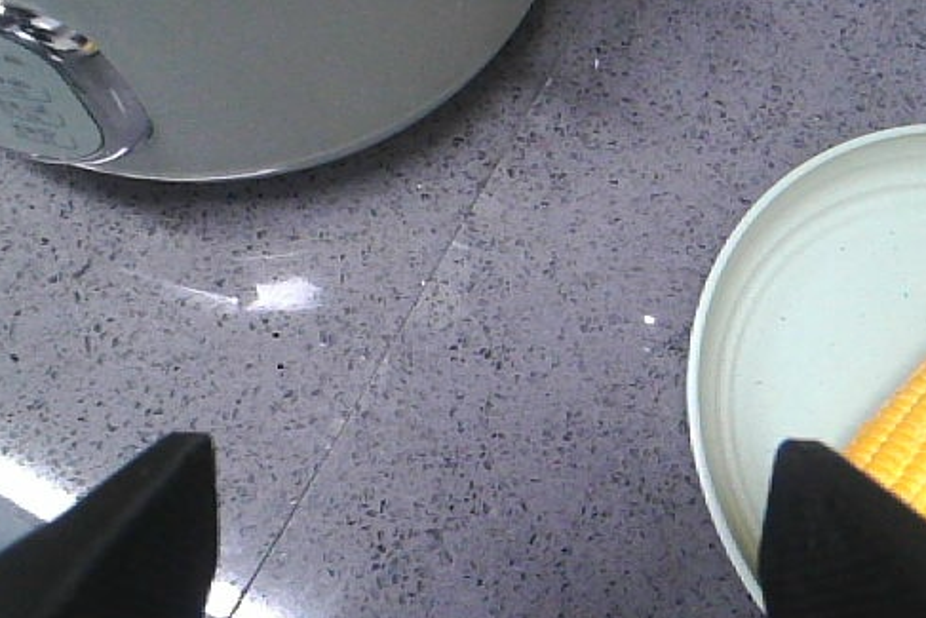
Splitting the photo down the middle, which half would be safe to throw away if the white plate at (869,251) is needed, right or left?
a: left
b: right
a
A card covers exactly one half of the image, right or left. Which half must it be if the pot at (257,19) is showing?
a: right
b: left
a
